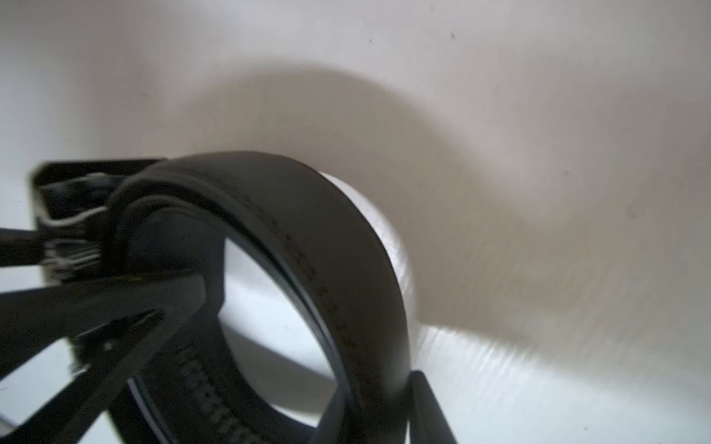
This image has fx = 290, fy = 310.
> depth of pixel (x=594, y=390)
102 millimetres
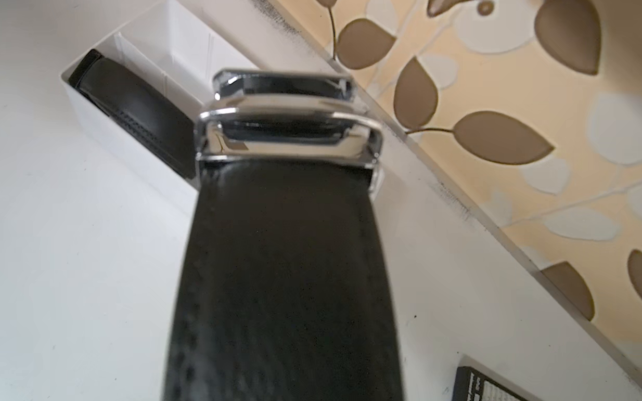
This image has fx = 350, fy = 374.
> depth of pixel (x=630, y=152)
436 millimetres
